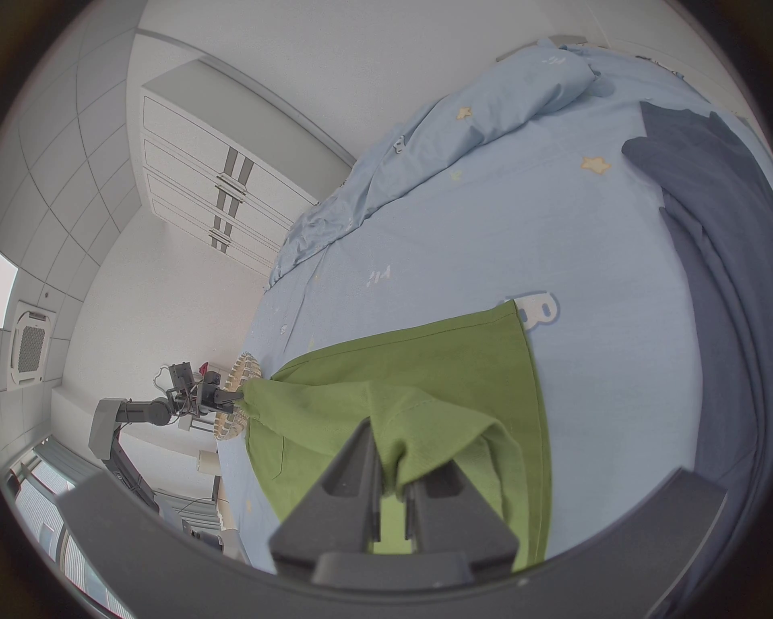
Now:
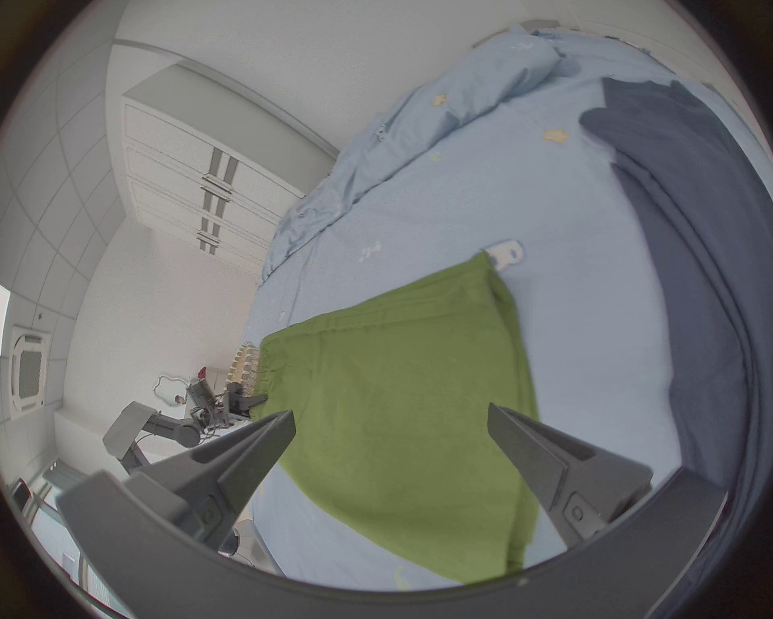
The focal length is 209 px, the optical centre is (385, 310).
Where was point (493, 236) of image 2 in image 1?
[520, 280]
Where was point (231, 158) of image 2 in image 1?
[246, 159]
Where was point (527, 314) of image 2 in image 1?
[553, 385]
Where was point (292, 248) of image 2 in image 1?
[300, 257]
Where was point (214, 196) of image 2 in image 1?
[228, 195]
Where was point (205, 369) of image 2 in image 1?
[207, 364]
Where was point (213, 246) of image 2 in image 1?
[224, 244]
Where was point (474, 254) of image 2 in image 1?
[500, 302]
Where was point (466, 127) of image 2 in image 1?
[491, 145]
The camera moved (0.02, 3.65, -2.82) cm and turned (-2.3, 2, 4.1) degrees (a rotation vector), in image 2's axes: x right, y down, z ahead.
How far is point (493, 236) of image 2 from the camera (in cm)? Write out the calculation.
Same point in image 1: (520, 280)
Lens distortion: too large to triangulate
Estimated depth ~ 20.0 cm
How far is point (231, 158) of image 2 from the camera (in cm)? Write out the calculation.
Same point in image 1: (246, 159)
Lens distortion: too large to triangulate
Estimated depth ~ 88.1 cm
